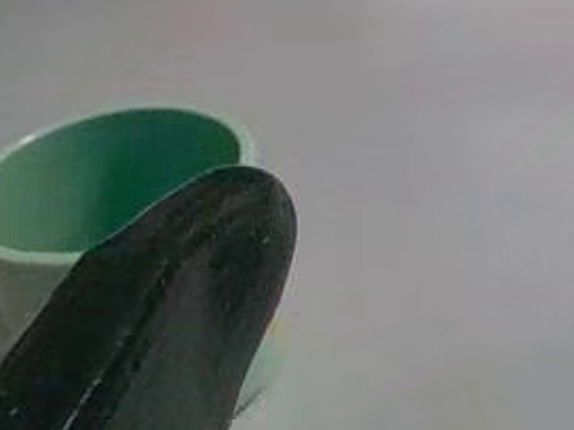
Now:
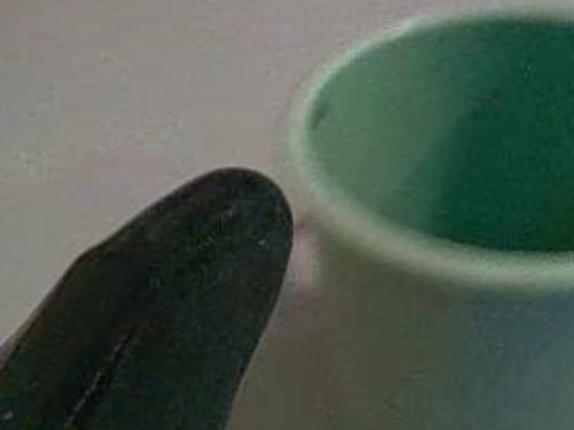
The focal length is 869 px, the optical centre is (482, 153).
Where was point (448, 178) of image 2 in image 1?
[101, 223]
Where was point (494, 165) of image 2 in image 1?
[133, 210]
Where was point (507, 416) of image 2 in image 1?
hidden
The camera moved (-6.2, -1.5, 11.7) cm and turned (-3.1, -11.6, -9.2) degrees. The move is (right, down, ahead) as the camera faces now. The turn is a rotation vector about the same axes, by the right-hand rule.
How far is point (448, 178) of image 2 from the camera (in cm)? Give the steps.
In image 1: (101, 223)
Lens distortion: small
With the camera's turn undone = (101, 223) rotated by (3.1, 11.6, 9.2) degrees = (294, 129)
Parallax in x = 294 - 448 = -154 px
Pixels from centre = 294 - 482 = -188 px
Depth = (focal length × move right - pixels from centre × move ahead) / parallax = (869 × (-6.2) - (-188) × 11.7) / (-154) = (-5387.8 - (-2199.6)) / (-154) = -3188.2 / (-154) = 20.7 cm
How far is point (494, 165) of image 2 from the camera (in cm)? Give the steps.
In image 1: (133, 210)
Lens distortion: small
With the camera's turn undone = (133, 210) rotated by (3.1, 11.6, 9.2) degrees = (323, 121)
Parallax in x = 323 - 494 = -171 px
Pixels from centre = 323 - 482 = -159 px
Depth = (focal length × move right - pixels from centre × move ahead) / parallax = (869 × (-6.2) - (-159) × 11.7) / (-171) = (-5387.8 - (-1860.3)) / (-171) = -3527.5 / (-171) = 20.6 cm
